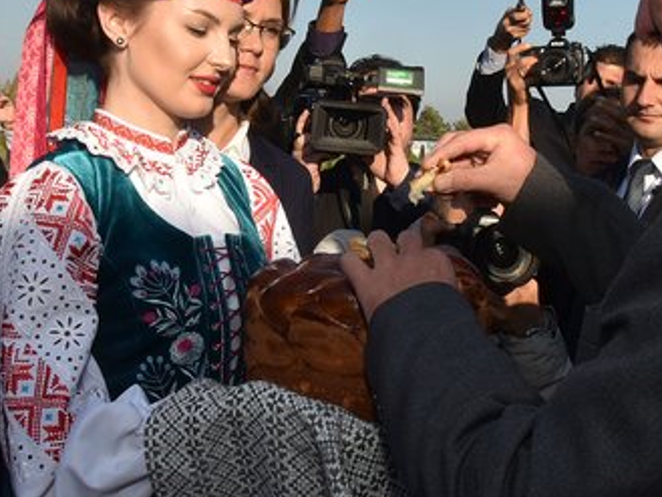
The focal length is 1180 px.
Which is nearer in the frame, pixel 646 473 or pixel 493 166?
pixel 646 473

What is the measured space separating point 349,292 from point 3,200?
27.1 inches

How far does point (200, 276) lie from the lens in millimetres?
2105

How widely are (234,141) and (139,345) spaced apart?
1.84 metres

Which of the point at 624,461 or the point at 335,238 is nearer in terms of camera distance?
the point at 624,461

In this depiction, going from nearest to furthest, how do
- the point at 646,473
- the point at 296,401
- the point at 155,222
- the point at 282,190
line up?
the point at 646,473, the point at 296,401, the point at 155,222, the point at 282,190

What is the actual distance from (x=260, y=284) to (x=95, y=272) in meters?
0.32

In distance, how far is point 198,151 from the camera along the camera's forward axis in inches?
91.4

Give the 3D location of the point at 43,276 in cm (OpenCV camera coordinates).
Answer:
(-46, 5, 187)

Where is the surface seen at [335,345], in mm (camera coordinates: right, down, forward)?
(5, 138, 1689)

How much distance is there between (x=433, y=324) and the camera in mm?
1453

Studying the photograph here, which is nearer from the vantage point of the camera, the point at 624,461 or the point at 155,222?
the point at 624,461

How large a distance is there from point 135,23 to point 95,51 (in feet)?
0.44

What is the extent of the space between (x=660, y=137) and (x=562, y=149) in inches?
30.6

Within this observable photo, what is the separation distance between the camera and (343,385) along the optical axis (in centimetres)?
170

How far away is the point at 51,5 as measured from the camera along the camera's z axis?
2.37 metres

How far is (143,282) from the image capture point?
2.02m

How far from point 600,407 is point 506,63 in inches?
157

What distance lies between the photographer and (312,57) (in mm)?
4783

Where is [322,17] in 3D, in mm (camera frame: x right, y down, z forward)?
(-36, -911, 4690)

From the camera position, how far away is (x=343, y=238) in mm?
1958

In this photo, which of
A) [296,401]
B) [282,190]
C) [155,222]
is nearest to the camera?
[296,401]

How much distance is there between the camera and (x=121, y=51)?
2274 millimetres
